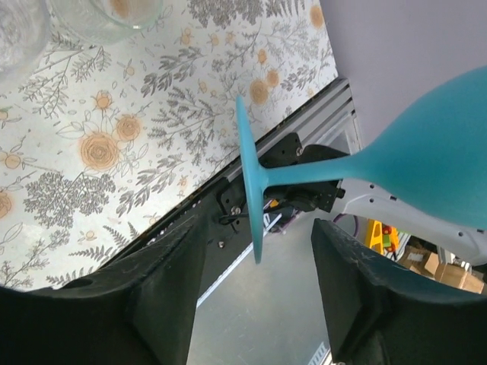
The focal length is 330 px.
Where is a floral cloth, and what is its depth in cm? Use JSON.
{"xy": [89, 148], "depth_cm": 34.6}
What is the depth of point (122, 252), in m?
0.39
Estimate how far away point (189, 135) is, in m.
0.43
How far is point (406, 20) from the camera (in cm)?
57.3
